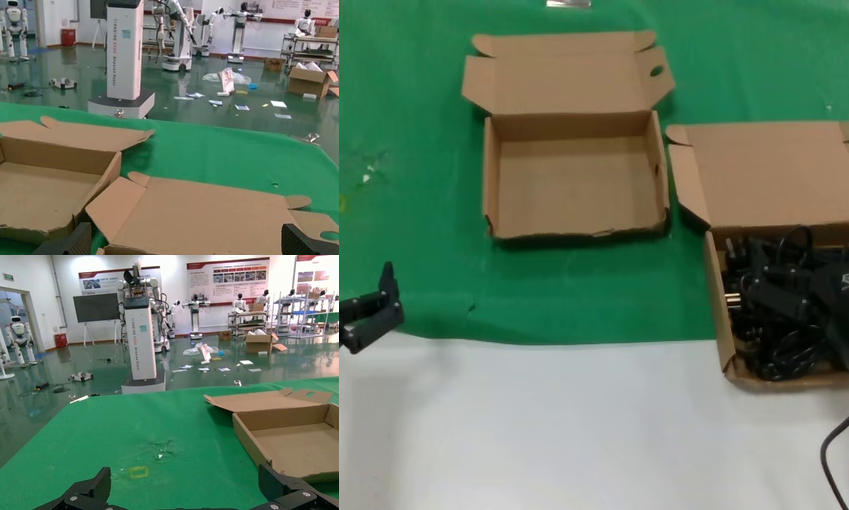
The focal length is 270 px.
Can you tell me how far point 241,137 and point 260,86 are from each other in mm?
4309

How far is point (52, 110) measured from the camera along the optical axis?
2.670ft

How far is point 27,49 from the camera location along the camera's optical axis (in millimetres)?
6368

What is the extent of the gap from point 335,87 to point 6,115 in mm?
5139

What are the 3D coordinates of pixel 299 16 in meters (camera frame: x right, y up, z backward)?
(2.850, 2.412, -5.841)

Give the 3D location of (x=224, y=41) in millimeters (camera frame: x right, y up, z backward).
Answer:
(1260, 1981, -6193)

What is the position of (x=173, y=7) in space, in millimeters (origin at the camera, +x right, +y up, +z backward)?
(61, 2121, -4713)

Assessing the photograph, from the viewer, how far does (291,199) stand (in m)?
0.472

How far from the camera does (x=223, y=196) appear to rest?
1.515 feet

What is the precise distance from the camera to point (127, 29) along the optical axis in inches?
95.31

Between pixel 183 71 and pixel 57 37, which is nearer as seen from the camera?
pixel 183 71

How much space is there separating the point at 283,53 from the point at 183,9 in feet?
7.558

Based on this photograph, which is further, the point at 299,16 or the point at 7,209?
the point at 299,16

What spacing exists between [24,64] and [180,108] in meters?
3.658

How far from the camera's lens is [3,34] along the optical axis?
524.7cm

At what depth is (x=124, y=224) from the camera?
340mm

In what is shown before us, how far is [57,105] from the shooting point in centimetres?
329.7

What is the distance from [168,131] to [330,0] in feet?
21.539

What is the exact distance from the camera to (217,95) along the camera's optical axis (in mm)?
4072

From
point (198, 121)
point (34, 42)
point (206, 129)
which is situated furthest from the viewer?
point (34, 42)

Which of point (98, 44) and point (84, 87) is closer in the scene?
point (84, 87)

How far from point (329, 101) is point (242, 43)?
2601mm

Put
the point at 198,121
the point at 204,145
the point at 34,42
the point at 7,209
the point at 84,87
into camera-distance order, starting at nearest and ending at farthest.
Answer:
1. the point at 7,209
2. the point at 204,145
3. the point at 198,121
4. the point at 84,87
5. the point at 34,42
